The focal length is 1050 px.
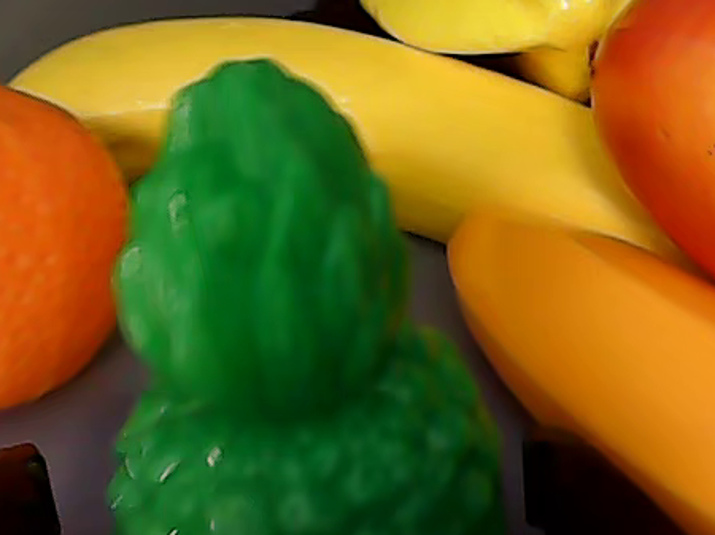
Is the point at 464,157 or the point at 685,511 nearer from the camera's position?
the point at 685,511

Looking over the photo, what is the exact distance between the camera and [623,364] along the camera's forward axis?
0.13 meters

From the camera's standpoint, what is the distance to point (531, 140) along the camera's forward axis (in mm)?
183

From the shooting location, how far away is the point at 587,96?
19.6cm

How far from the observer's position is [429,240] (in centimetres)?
19.8

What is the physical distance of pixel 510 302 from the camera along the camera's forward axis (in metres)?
0.15

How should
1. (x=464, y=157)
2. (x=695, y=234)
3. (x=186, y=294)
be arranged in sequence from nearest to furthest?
1. (x=186, y=294)
2. (x=695, y=234)
3. (x=464, y=157)

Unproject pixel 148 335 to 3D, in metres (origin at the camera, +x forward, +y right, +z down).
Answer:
(0.099, -0.020, 0.006)

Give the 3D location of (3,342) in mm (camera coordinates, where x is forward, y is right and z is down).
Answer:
(143, -48, 10)

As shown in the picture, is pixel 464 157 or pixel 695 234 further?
pixel 464 157

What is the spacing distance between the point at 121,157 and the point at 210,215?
118mm

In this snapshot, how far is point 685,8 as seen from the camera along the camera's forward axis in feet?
0.44

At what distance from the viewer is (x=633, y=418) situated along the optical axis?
0.13 m

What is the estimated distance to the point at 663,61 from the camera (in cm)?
13.3

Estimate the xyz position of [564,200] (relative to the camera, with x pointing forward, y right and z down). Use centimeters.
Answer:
(17.4, 3.5, -1.1)

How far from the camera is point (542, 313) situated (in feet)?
0.48

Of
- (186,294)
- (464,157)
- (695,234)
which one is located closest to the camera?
(186,294)

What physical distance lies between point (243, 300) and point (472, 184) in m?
0.10

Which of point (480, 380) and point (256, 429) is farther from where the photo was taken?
point (480, 380)

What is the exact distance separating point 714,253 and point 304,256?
6.4 centimetres

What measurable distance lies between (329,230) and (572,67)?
0.351ft

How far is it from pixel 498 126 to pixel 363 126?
0.083 ft
